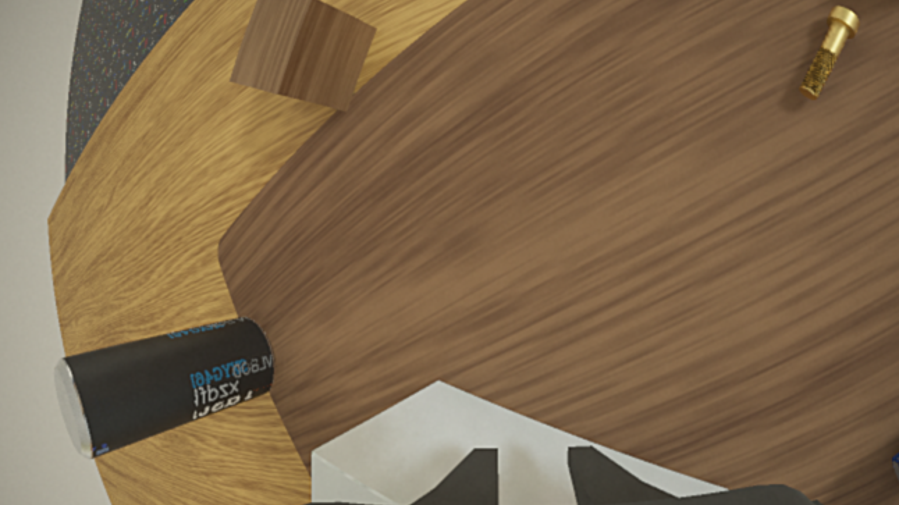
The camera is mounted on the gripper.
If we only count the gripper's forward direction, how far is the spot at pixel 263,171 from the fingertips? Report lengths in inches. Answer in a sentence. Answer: The axial distance from the jaws to the spot at pixel 263,171 is 5.3 inches.
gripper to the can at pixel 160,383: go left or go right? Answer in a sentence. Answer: The lateral correction needed for the can at pixel 160,383 is to the left.
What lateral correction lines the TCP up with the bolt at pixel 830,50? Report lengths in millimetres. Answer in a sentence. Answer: Centering the tool tip on the bolt at pixel 830,50 calls for a sideways translation of 108 millimetres right.
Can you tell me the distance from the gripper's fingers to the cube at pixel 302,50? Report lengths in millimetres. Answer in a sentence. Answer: The cube at pixel 302,50 lies roughly 187 millimetres from the fingertips.
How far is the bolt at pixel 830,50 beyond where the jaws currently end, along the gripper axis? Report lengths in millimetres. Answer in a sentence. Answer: The along-axis distance from the fingertips to the bolt at pixel 830,50 works out to 7 millimetres.
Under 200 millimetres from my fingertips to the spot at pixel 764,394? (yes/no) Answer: yes
